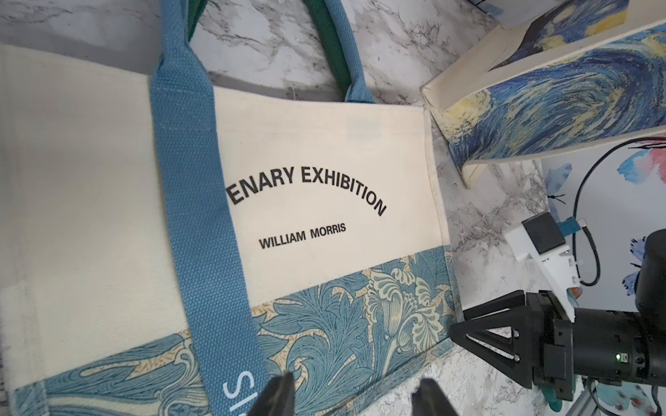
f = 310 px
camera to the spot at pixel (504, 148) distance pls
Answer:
41.1 cm
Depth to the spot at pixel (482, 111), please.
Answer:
41.2 cm
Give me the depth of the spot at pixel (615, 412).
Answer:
62.2 cm
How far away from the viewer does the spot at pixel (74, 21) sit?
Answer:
21.0 cm
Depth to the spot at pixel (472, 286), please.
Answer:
42.5 cm
